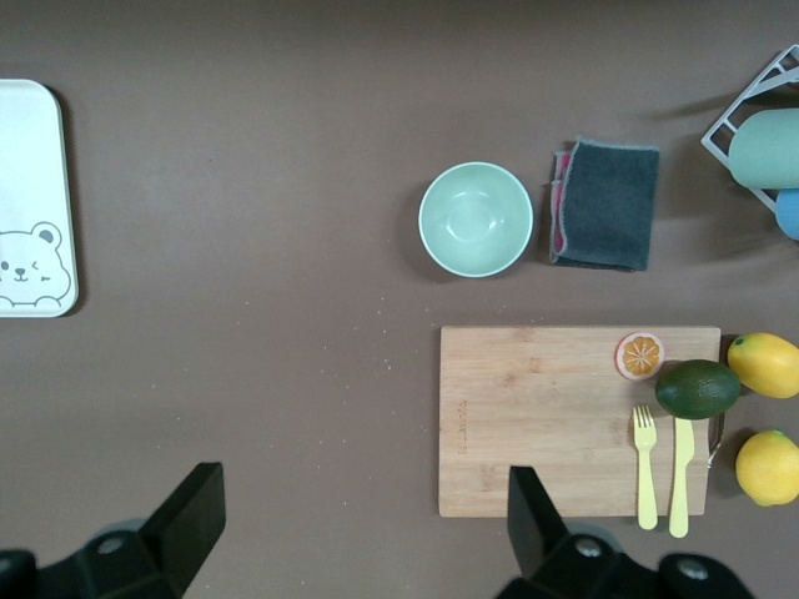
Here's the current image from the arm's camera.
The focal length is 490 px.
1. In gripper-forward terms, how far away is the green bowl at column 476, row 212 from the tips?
~399 mm
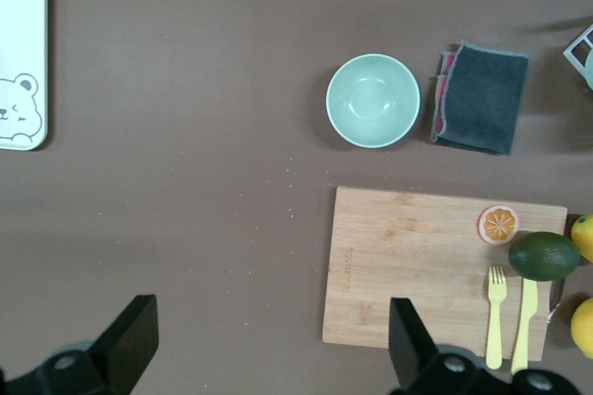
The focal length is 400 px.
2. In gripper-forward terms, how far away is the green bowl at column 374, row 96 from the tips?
~396 mm
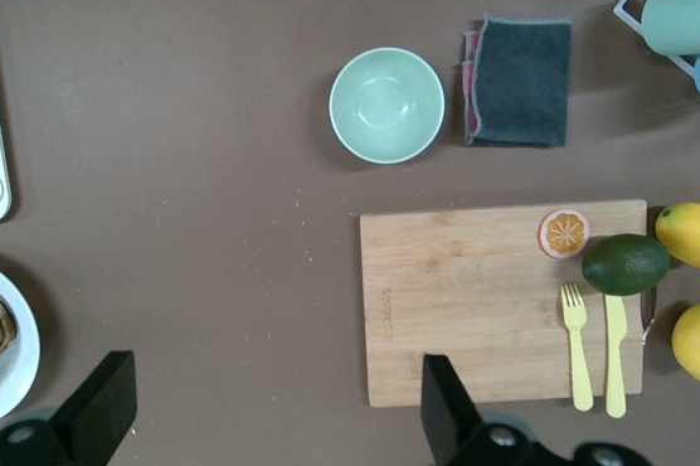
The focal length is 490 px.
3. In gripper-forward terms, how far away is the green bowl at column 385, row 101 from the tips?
~399 mm
